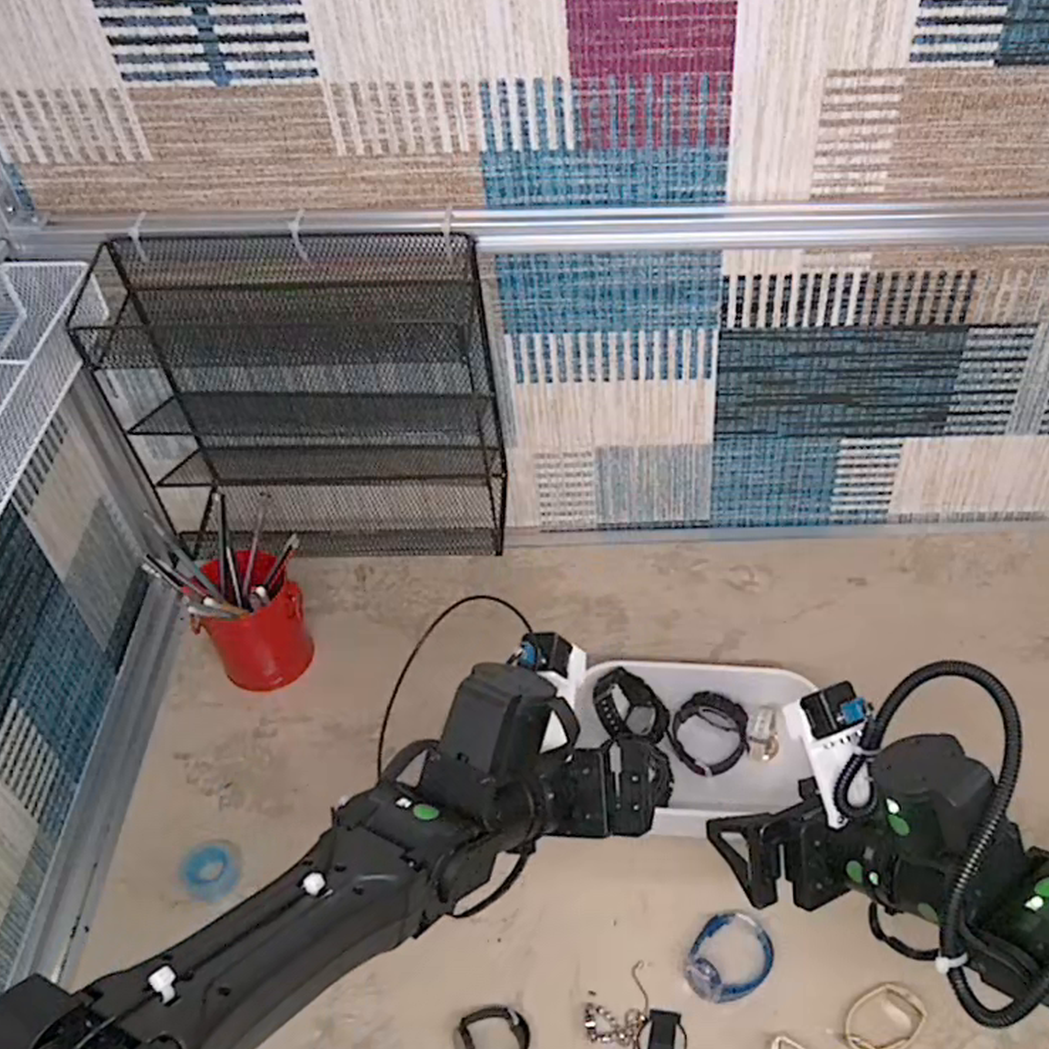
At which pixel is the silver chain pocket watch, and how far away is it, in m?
(600, 1025), 0.877 m
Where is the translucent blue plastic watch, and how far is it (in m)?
(731, 957), 0.920 m
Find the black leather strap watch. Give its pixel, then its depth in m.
(663, 1046), 0.869 m
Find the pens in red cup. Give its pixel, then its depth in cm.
(233, 593), 107.0 cm
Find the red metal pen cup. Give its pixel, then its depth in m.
(266, 644), 1.102 m
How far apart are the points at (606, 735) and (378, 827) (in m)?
0.40
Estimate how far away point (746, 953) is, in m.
0.92
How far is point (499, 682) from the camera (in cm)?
68.0
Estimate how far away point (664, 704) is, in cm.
104.5
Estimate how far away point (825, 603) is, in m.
1.17
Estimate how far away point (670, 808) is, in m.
0.98
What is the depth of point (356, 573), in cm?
120.5
